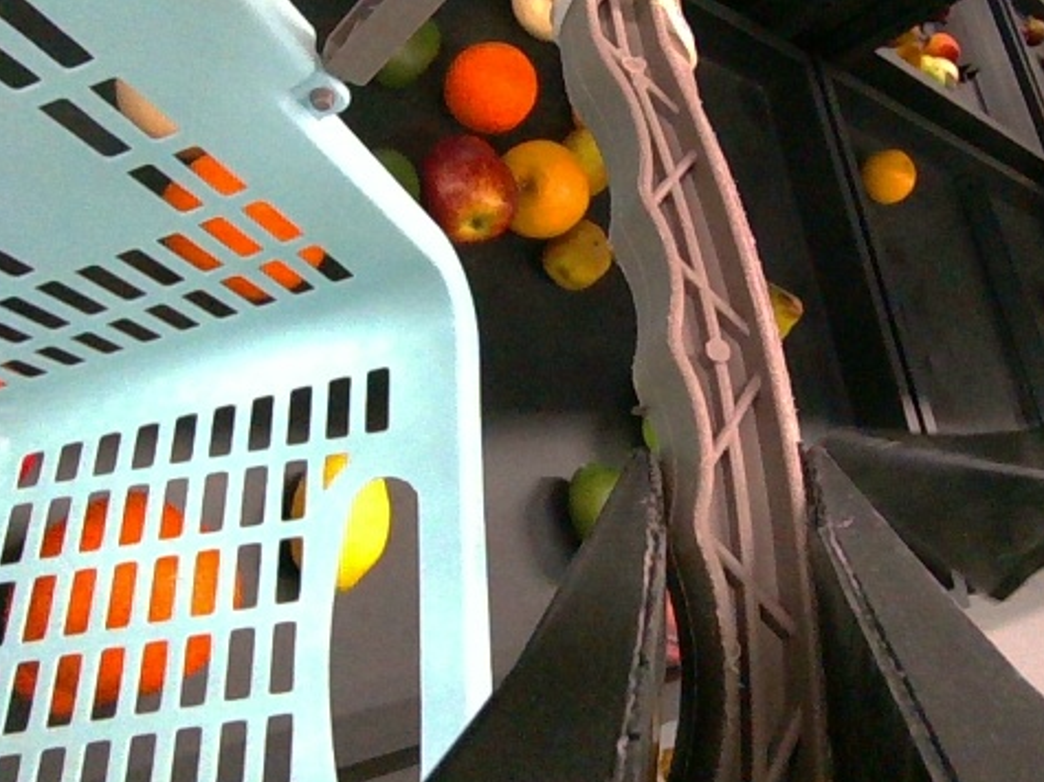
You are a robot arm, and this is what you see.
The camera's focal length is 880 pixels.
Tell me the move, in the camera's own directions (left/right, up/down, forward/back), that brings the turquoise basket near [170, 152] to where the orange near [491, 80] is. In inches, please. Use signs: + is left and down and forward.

-0.1, -5.3, +18.9

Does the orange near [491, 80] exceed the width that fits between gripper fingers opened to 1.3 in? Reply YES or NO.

YES

